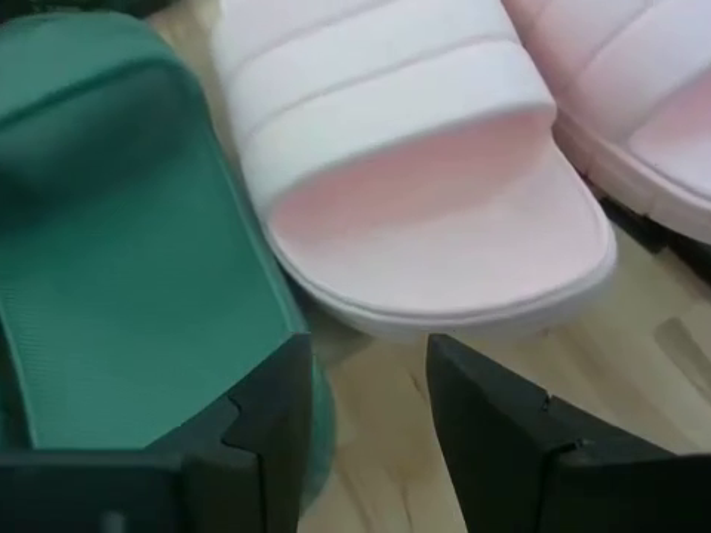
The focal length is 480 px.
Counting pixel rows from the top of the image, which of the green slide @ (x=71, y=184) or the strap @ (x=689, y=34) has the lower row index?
the strap

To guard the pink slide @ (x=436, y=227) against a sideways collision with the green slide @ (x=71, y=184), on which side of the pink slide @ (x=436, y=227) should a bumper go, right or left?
left

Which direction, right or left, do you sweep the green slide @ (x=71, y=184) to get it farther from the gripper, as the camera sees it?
left

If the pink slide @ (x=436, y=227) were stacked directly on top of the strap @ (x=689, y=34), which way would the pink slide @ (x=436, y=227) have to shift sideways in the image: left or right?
right

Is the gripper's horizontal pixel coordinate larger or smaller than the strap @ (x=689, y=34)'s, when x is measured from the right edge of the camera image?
larger

